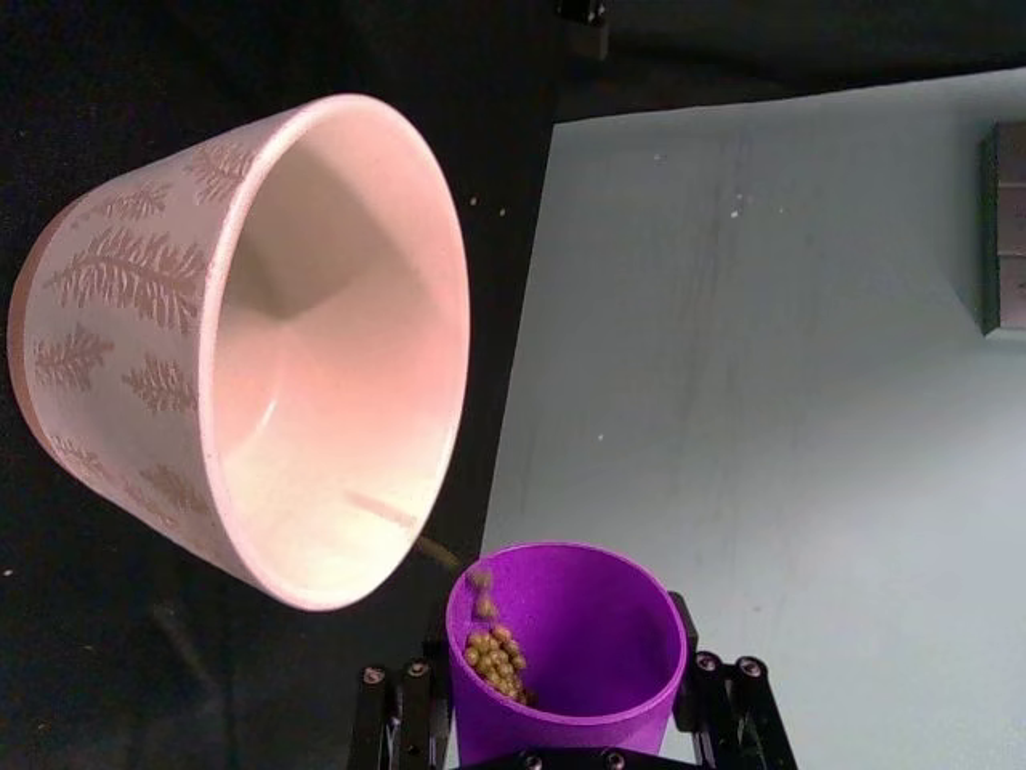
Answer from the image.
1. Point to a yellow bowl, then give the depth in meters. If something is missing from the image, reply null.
null
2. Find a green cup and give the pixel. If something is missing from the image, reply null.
null
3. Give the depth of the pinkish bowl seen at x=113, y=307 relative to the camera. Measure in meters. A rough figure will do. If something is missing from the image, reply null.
around 0.13 meters
